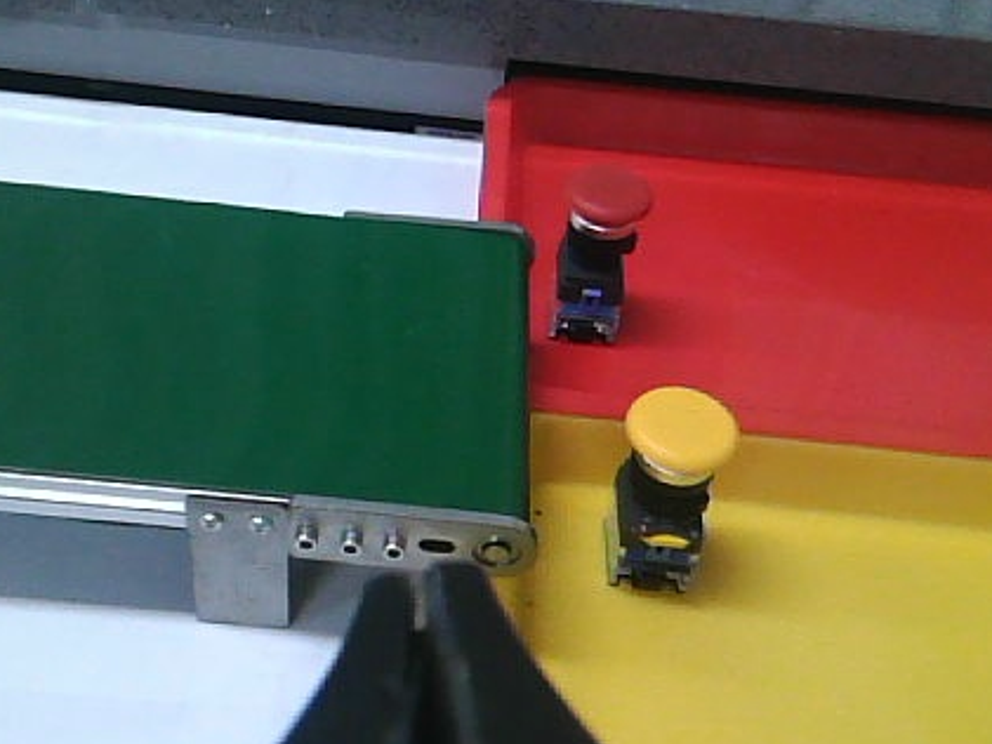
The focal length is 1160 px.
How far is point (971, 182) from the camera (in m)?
0.634
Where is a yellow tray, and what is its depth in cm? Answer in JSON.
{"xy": [901, 702], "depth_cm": 40.4}
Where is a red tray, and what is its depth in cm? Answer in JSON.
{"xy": [884, 279], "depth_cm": 57.8}
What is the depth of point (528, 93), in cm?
62.9
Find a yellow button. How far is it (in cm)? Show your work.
Position in the image: (682, 429)
Edges: (645, 394), (718, 467)
Size in the image = √((718 − 645)² + (467 − 394)²) = 103 px
Physical size ≈ 3.6 cm
Distance from the camera = focal length × physical size ÷ size in the image = 1160 × 3.6 ÷ 103 = 40.5 cm
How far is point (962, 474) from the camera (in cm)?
45.3
